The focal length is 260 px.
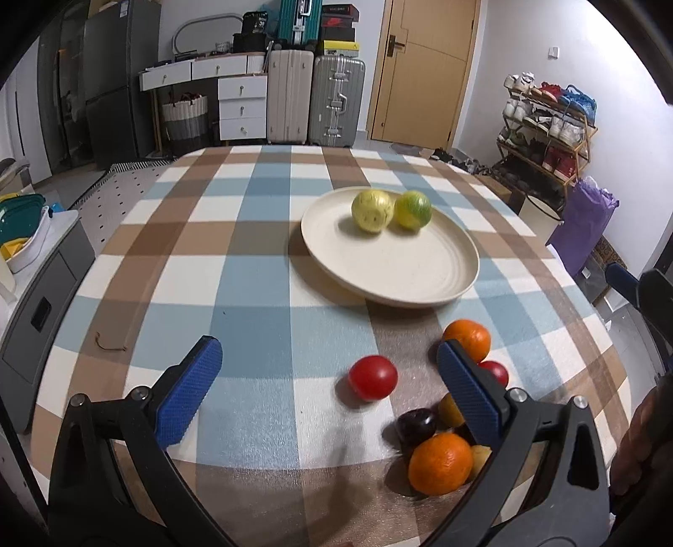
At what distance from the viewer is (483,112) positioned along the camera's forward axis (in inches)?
85.87

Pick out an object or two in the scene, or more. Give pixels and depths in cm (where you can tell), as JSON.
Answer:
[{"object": "red tomato", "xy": [372, 377], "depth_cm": 16.7}, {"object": "purple bag", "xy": [583, 227]}, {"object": "cream plate", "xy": [391, 278], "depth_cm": 28.2}, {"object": "yellow fruit", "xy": [372, 211], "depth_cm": 30.2}, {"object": "shoe rack", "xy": [543, 126]}, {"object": "green-yellow fruit", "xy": [413, 209], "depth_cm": 32.3}]

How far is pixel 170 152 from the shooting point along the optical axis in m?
1.808

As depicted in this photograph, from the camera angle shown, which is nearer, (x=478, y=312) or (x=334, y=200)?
(x=478, y=312)

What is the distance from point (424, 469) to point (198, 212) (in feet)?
1.294

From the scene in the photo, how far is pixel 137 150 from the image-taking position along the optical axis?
1.652m

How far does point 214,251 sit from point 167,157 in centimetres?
214.4

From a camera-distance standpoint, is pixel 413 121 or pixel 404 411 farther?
pixel 413 121

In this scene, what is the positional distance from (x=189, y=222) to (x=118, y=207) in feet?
5.027

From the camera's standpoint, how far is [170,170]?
0.452 metres

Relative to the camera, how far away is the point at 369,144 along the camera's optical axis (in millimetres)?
2490

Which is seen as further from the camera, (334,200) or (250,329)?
(334,200)

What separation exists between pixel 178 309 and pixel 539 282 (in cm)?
49.7

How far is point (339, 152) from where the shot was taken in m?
0.599

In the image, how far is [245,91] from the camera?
5.046 ft

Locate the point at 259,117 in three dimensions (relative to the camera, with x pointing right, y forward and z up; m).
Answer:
(-0.538, 1.718, 1.134)

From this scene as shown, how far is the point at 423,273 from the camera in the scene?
29.4 centimetres

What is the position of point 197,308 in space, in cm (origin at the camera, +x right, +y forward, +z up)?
(-12.8, 22.5, -4.2)
